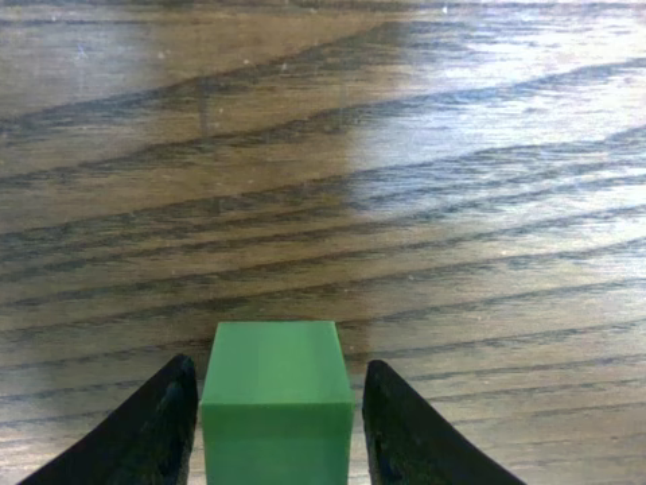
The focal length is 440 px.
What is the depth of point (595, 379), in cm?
10.6
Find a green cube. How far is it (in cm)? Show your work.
Location: (277, 402)
Opposite edges: (202, 403), (353, 403)
Apparent size = 353 - 202 = 151 px
True size ≈ 2.6 cm
Distance = focal length · true size / apparent size = 440 · 2.6 / 151 = 7.6 cm
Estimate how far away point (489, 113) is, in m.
0.084
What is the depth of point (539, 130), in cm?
8.5
